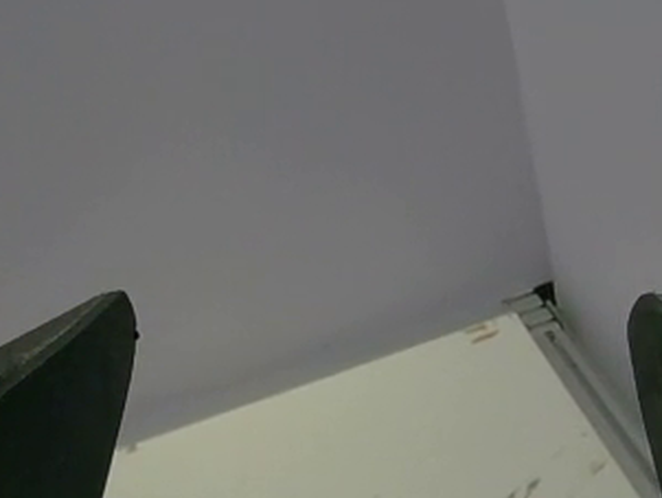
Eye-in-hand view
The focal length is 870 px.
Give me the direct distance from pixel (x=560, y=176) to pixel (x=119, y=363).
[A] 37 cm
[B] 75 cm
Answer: B
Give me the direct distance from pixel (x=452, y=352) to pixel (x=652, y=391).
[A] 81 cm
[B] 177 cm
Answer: A
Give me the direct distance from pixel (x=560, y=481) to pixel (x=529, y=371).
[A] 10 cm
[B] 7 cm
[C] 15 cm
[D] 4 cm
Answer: C
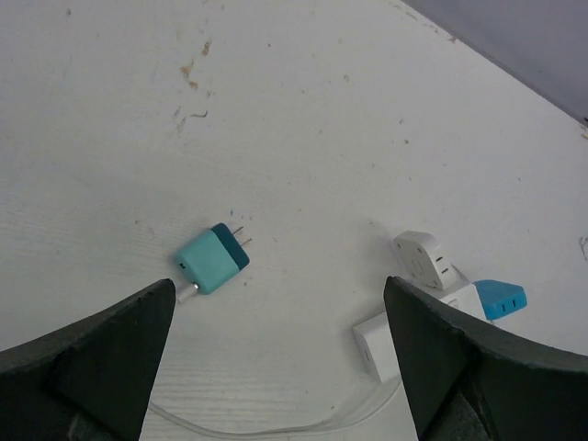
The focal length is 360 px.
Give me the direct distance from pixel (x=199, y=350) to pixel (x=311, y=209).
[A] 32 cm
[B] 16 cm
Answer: B
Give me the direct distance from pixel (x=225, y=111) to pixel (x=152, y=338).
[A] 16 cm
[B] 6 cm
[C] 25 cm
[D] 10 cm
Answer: C
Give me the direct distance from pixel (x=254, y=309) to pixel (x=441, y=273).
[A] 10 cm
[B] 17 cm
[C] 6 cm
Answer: B
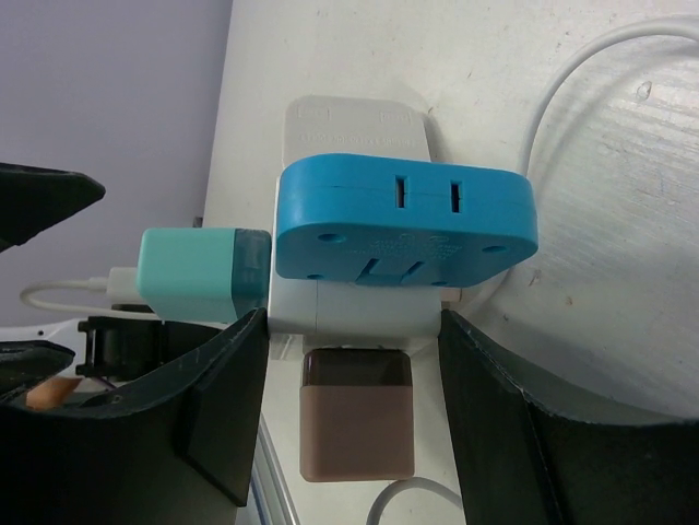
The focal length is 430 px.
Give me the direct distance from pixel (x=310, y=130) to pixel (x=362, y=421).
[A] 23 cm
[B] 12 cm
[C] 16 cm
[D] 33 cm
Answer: B
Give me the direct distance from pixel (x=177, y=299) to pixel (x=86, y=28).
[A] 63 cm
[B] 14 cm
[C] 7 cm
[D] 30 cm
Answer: A
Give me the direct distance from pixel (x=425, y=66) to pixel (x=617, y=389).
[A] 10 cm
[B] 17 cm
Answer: B
